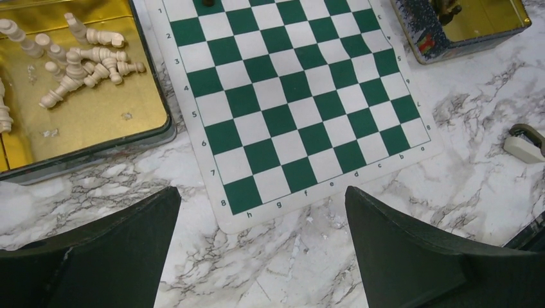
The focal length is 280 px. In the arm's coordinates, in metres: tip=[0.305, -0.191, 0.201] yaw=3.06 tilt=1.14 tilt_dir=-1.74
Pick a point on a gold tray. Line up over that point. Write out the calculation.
Gold tray: at (107, 112)
Spot straight below the gripper: (236, 213)
Gap right in the picture ≈ -0.152 m
Gap up in the picture ≈ 0.111 m
Picture right, in the arm's axes = (cos(yaw), sin(yaw)) = (cos(3.06), sin(3.06)) = (-0.997, 0.082)
Picture up, in the arm's axes = (-sin(yaw), cos(yaw)) = (-0.082, -0.997)
Move = gap right · picture right + gap up · picture up = -0.152 · (-0.997, 0.082) + 0.111 · (-0.082, -0.997) = (0.142, -0.123) m
Goal = tip + move = (0.305, -0.191) + (0.142, -0.123) = (0.447, -0.314) m
Distance to move = √(0.142² + (-0.123)²) = 0.188 m
Lined up before the move (within 0.02 m)? 0.188 ≥ 0.02, so no
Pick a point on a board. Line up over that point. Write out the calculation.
Board: at (307, 117)
Spot straight below the gripper: (236, 213)
Gap right in the picture ≈ 0.088 m
Gap up in the picture ≈ 0.126 m
Picture right, in the arm's axes = (cos(yaw), sin(yaw)) = (cos(3.06), sin(3.06)) = (-0.997, 0.082)
Picture up, in the arm's axes = (-sin(yaw), cos(yaw)) = (-0.082, -0.997)
Move = gap right · picture right + gap up · picture up = 0.088 · (-0.997, 0.082) + 0.126 · (-0.082, -0.997) = (-0.098, -0.118) m
Goal = tip + move = (0.305, -0.191) + (-0.098, -0.118) = (0.207, -0.309) m
Distance to move = √((-0.098)² + (-0.118)²) = 0.153 m
Lined up before the move (within 0.02 m)? 0.153 ≥ 0.02, so no
